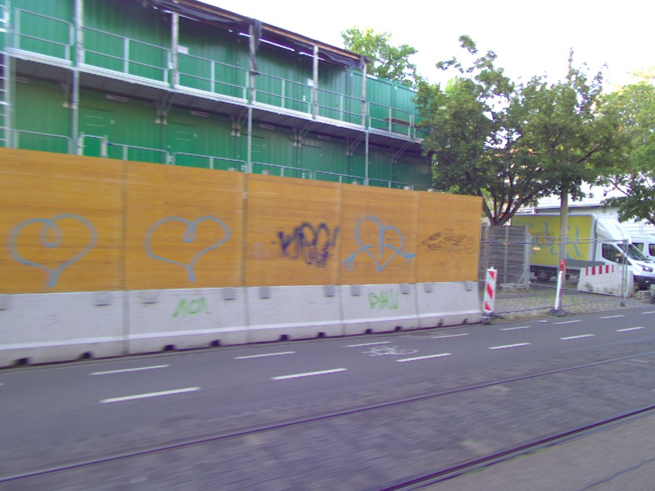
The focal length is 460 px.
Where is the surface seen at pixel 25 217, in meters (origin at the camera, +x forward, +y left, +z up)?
(6.78, 4.38, 0.39)

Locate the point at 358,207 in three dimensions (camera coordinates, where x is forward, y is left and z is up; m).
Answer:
(9.58, -0.66, 0.76)

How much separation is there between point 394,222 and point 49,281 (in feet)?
21.3

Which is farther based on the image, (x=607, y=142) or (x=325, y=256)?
(x=607, y=142)

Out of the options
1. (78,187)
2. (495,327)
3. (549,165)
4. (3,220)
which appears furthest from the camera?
(549,165)

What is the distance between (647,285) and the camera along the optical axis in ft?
55.3

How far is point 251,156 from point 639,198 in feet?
79.7

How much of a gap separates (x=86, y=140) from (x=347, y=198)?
836 cm

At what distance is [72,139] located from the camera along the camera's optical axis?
1205cm

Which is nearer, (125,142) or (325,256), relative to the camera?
(325,256)

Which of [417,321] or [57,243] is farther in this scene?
[417,321]

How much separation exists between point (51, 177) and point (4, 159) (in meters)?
0.60

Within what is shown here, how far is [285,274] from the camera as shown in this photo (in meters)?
8.86

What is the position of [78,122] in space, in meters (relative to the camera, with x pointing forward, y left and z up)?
(13.07, 6.99, 3.31)

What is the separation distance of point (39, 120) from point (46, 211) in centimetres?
728

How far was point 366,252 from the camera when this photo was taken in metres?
9.72

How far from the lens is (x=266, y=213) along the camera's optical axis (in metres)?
8.62

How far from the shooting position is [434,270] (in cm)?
1071

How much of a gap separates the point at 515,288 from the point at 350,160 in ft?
26.5

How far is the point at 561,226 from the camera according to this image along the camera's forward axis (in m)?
19.6

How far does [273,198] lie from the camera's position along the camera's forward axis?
28.4ft

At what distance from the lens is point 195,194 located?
7940mm

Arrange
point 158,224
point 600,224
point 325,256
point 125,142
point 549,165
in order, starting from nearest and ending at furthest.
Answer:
point 158,224 → point 325,256 → point 125,142 → point 549,165 → point 600,224
